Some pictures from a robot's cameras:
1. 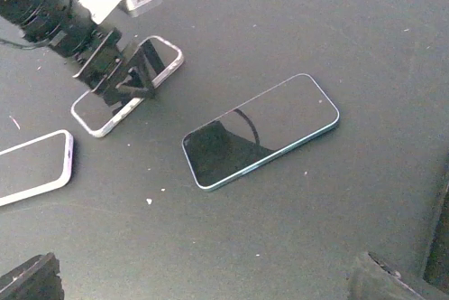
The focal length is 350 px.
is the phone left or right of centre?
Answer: right
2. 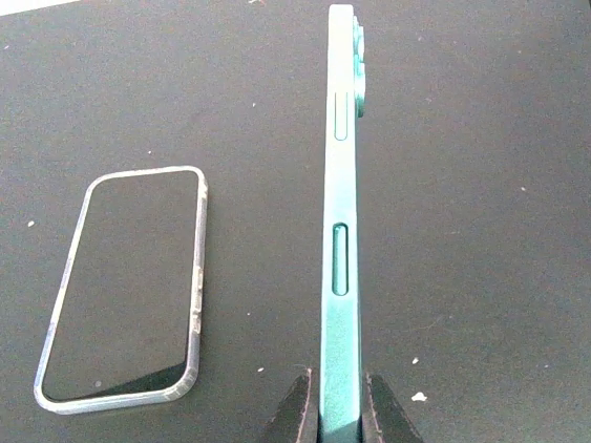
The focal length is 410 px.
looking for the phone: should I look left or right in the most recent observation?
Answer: left
